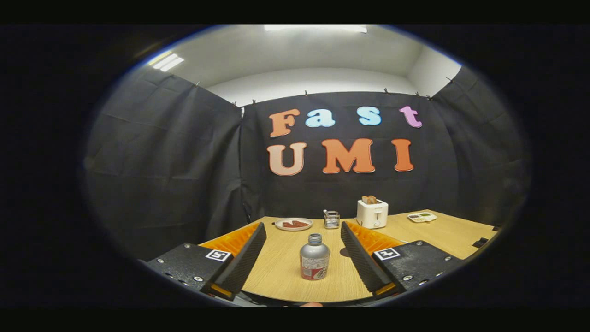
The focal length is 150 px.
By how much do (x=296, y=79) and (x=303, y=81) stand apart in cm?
12.3

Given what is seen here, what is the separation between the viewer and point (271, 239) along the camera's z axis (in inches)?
25.89

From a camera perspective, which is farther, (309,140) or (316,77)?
(316,77)

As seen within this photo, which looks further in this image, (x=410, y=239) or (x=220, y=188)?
(x=220, y=188)

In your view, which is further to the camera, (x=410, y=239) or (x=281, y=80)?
(x=281, y=80)

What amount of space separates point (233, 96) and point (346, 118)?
1.590 m

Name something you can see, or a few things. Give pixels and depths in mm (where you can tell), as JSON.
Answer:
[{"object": "white toaster", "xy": [372, 213], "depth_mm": 640}, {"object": "white plate", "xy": [293, 224], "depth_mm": 877}, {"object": "clear glass cup", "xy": [331, 219]}, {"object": "wooden table", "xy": [280, 267], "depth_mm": 387}, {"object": "small silver bottle", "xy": [315, 257], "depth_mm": 300}]

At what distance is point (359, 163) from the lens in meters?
1.033

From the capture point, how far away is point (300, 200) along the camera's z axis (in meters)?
1.148

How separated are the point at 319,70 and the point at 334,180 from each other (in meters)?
1.582

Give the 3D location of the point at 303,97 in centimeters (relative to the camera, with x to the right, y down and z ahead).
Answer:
(4.3, -78.7, 122.3)

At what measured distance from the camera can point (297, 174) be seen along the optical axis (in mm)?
1171

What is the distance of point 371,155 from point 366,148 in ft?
0.223

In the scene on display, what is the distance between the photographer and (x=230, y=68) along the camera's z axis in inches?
59.19

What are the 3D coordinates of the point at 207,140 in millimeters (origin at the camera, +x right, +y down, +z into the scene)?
(-728, -289, 1019)

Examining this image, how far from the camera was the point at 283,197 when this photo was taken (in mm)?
1197

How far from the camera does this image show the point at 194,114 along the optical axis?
87.9 cm

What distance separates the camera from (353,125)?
3.500ft
